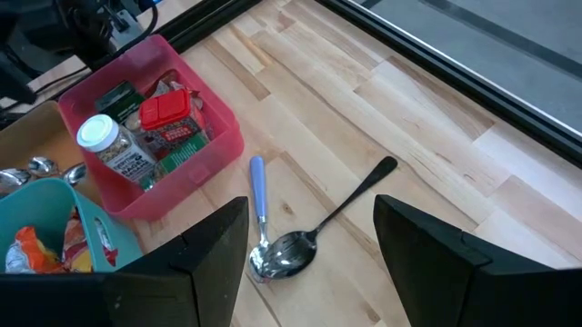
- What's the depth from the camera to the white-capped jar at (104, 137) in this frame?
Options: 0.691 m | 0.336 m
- 0.336 m
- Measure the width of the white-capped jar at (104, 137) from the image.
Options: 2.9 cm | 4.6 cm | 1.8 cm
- 4.6 cm
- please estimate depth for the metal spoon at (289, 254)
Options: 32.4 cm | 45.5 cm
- 32.4 cm
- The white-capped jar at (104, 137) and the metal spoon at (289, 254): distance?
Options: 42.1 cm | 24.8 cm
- 24.8 cm
